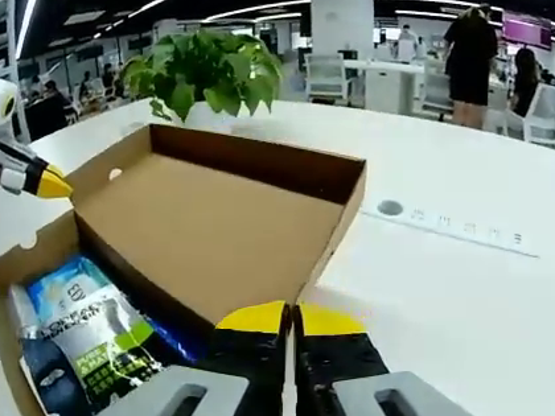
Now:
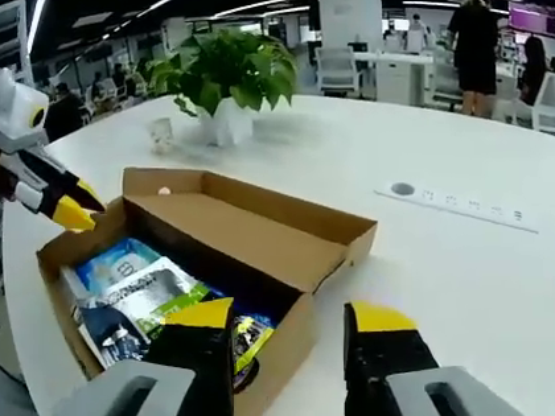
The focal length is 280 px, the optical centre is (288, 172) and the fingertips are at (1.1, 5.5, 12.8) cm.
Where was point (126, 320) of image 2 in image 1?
[63, 358]
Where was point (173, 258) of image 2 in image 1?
[120, 285]
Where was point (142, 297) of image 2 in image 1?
[83, 332]
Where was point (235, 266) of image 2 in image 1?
[176, 308]
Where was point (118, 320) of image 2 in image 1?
[56, 357]
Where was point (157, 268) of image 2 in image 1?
[103, 297]
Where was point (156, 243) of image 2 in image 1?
[105, 266]
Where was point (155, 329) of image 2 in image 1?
[91, 373]
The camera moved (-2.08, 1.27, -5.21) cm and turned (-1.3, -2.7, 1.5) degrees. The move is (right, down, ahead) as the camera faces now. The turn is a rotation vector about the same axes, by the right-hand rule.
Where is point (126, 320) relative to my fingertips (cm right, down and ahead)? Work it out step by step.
In image 1: (63, 358)
Lens distortion: too large to triangulate
Depth ≈ 18.4 cm
Right of the camera ≈ -13.8 cm
Down from the camera ≈ 12.6 cm
Offset = (right, down, depth) − fingertips = (-13.8, 12.6, 18.4) − (1.1, 5.5, 12.8) = (-14.9, 7.1, 5.6) cm
Would the fingertips close on that exact spot? no
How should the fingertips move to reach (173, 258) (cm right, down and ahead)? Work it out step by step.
In image 1: (120, 285)
Lens distortion: too large to triangulate
Depth ≈ 28.5 cm
Right of the camera ≈ -12.8 cm
Down from the camera ≈ 9.6 cm
Offset = (right, down, depth) − fingertips = (-12.8, 9.6, 28.5) − (1.1, 5.5, 12.8) = (-13.9, 4.1, 15.7) cm
Would the fingertips close on that exact spot? no
